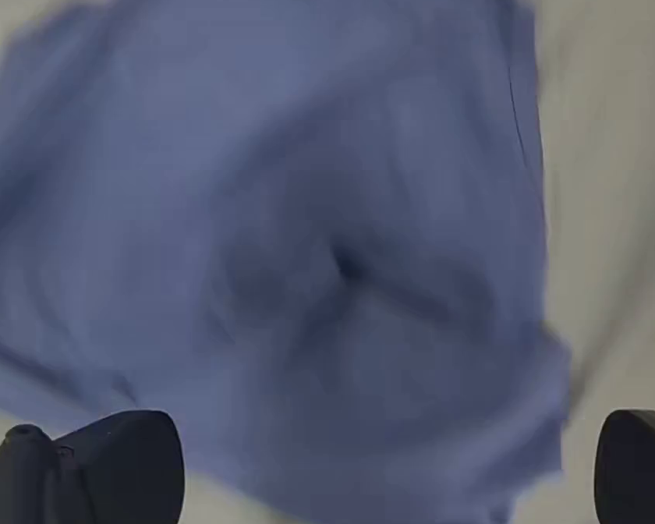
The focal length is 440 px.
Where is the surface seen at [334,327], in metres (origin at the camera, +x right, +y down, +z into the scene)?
(0.003, 0.035, 0.236)

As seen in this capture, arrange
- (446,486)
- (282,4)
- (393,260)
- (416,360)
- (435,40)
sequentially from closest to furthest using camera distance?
1. (446,486)
2. (416,360)
3. (393,260)
4. (435,40)
5. (282,4)

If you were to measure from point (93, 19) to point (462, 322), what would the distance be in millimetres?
517

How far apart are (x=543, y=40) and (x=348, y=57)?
0.459ft

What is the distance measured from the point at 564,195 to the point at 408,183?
90mm

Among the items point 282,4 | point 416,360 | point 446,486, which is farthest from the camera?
point 282,4

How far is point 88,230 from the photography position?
31.1 cm

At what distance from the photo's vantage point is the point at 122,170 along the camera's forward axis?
0.321 m

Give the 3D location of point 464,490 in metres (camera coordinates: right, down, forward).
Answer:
(0.062, 0.110, 0.188)

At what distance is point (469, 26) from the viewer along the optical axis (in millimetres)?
275

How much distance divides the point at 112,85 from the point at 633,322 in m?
0.446

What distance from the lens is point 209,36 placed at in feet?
1.138

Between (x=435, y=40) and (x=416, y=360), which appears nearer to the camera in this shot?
(x=416, y=360)

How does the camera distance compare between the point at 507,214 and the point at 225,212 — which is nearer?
the point at 507,214

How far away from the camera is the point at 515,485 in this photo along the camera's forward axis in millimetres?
185

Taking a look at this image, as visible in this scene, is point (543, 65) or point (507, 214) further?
point (543, 65)

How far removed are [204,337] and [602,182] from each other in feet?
0.824

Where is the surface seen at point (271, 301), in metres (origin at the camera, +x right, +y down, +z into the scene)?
(-0.032, 0.023, 0.253)

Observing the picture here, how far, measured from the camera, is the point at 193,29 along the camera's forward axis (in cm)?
35.8

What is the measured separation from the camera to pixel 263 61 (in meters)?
0.315

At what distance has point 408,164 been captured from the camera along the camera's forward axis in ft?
0.835

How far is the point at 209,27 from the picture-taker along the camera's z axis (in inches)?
13.81

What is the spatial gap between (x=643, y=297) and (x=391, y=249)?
142 mm
